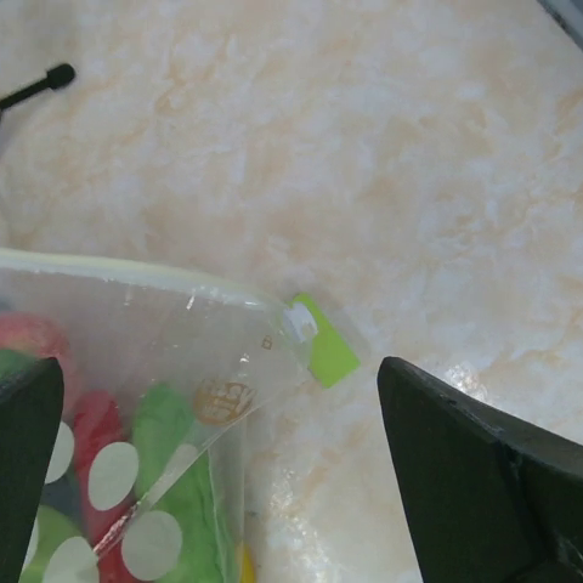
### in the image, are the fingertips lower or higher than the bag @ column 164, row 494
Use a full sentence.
In the image, the fingertips appear higher than the bag @ column 164, row 494.

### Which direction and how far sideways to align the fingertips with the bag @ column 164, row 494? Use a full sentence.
Laterally, the bag @ column 164, row 494 lies away from the gripper tips by 0.030 meters to the left.

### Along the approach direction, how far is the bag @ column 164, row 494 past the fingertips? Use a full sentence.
Depth-wise, along the approach, the bag @ column 164, row 494 lies in front of the fingers by 0.009 meters.

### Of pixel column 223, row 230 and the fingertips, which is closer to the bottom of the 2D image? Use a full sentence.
The fingertips are nearer the bottom of the 2D image than pixel column 223, row 230.

